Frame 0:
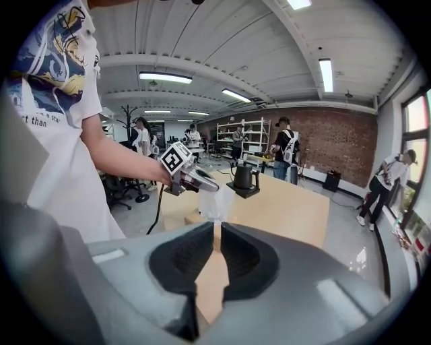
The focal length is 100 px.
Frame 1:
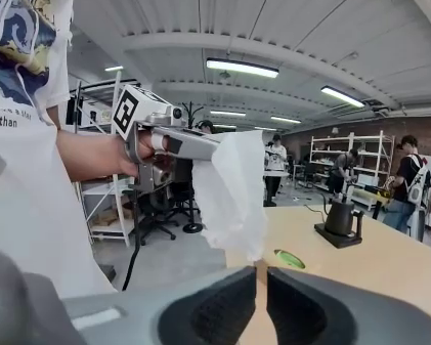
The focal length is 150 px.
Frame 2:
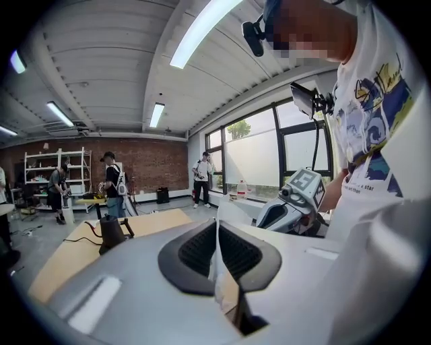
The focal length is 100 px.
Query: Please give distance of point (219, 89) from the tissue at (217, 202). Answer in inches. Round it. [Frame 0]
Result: 161in
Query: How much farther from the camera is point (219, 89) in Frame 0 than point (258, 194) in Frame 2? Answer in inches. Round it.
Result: 29in
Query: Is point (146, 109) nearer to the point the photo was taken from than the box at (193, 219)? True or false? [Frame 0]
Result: false
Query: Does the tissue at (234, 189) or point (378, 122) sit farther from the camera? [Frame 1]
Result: point (378, 122)
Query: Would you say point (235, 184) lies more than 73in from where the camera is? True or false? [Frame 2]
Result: true
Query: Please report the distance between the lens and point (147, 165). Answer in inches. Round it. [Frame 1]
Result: 10in
